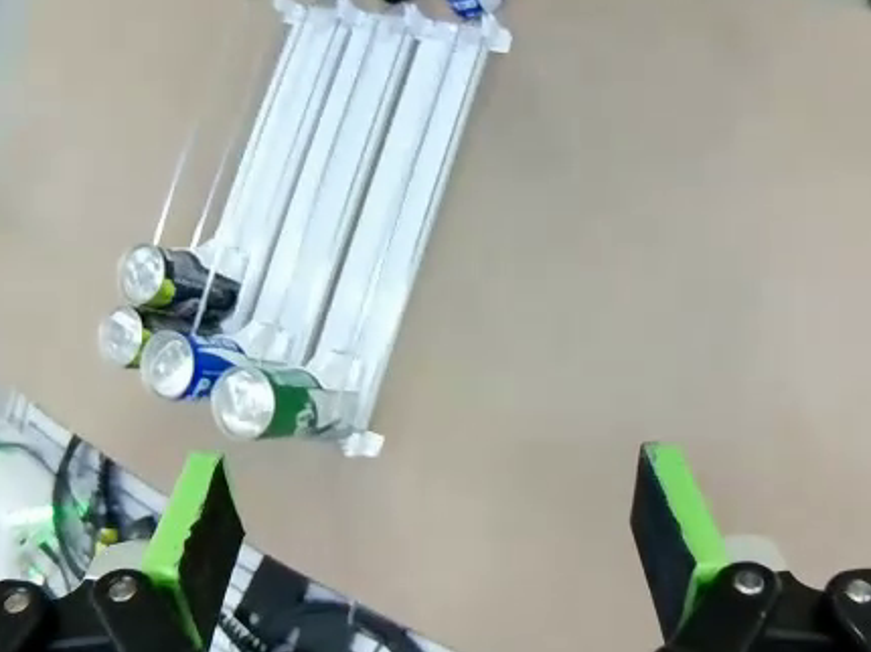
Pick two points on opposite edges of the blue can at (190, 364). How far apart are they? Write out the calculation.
Physical size ≈ 4.8 cm
Opposite edges: (188, 399), (193, 334)
Size in pixels = √((193 − 188)² + (399 − 334)²) = 65 px
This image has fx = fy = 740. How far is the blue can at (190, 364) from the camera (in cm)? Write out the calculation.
Distance from the camera = focal length × physical size ÷ size in pixels = 740 × 4.8 ÷ 65 = 54.6 cm
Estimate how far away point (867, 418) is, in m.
0.471
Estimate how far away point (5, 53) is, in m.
2.372
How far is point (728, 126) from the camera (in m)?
0.553
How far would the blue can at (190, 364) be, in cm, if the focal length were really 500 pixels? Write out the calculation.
Distance from the camera = focal length × physical size ÷ size in pixels = 500 × 4.8 ÷ 65 = 36.9 cm
